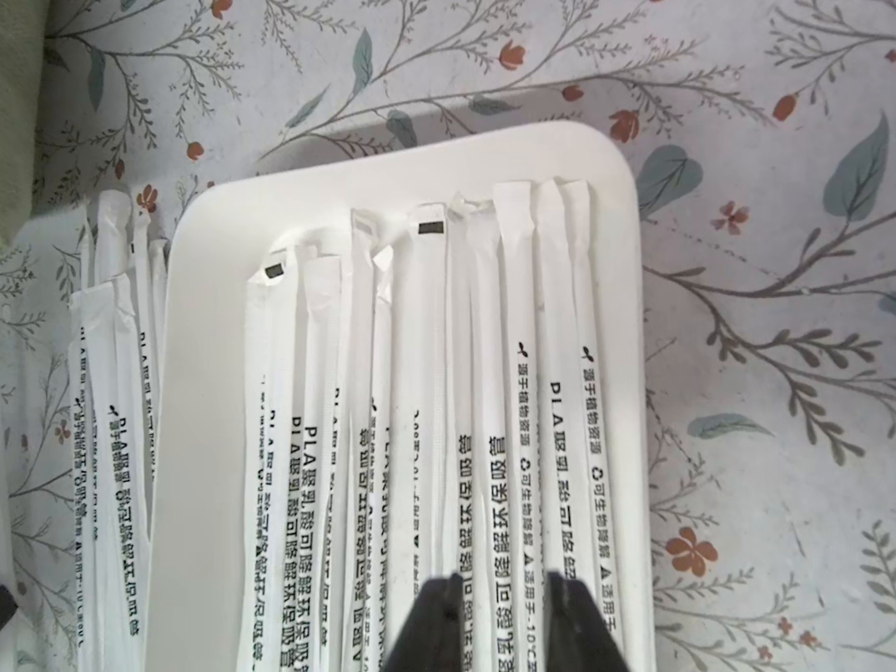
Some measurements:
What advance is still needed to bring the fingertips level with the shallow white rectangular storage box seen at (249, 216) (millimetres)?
158 mm
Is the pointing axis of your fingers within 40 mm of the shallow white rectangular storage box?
no
